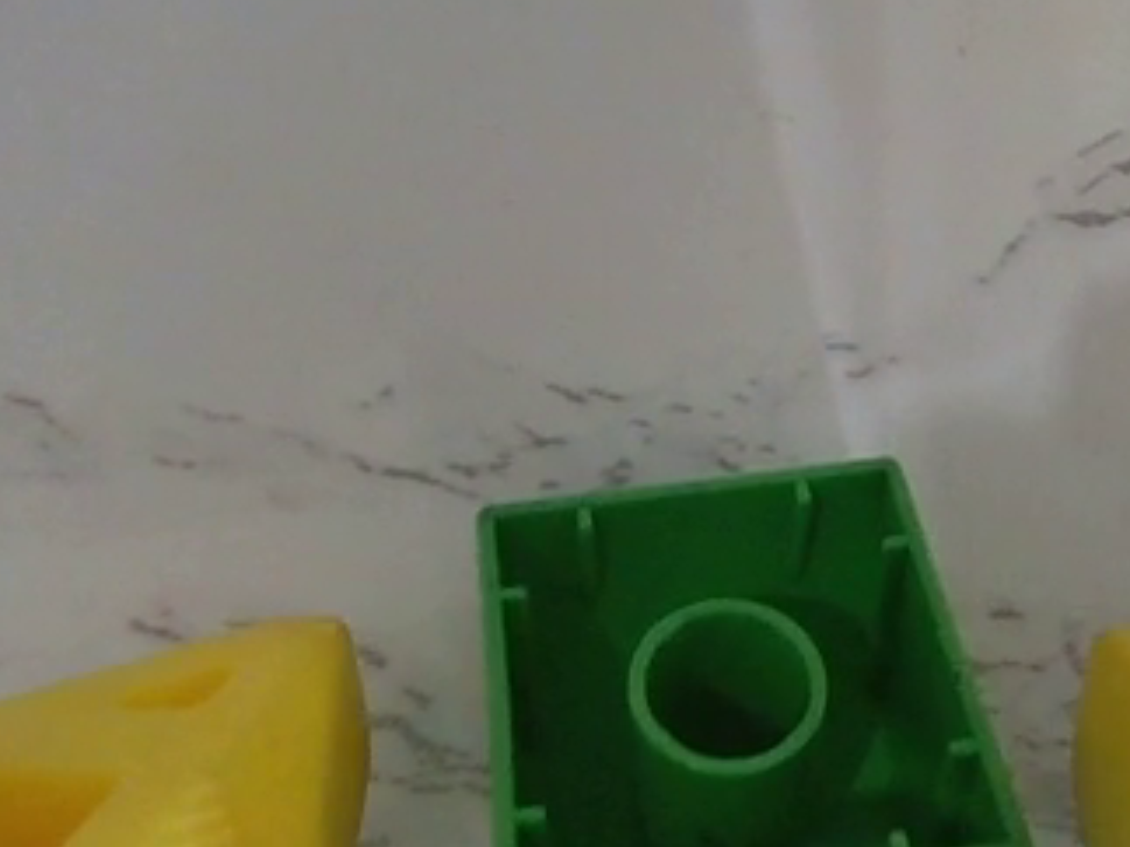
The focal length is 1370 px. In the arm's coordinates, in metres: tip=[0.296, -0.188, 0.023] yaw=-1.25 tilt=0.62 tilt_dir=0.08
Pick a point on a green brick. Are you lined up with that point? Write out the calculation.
Green brick: at (743, 782)
Where the gripper would land if lowered vertically: (722, 694)
Offset right in the picture ≈ -0.001 m
Offset up in the picture ≈ -0.002 m
Picture right, in the arm's axes = (cos(yaw), sin(yaw)) = (cos(-1.25), sin(-1.25)) = (0.315, -0.949)
Picture up, in the arm's axes = (-sin(yaw), cos(yaw)) = (0.949, 0.315)
Move = offset right × picture right + offset up × picture up = -0.001 × (0.315, -0.949) + (-0.002) × (0.949, 0.315) = (-0.002, 0.000) m
Goal = tip + move = (0.296, -0.188) + (-0.002, 0.000) = (0.294, -0.188) m
Length of the move = √((-0.002)² + 0.000²) = 0.002 m
Lined up (within 0.02 m)? 0.002 < 0.02, so yes
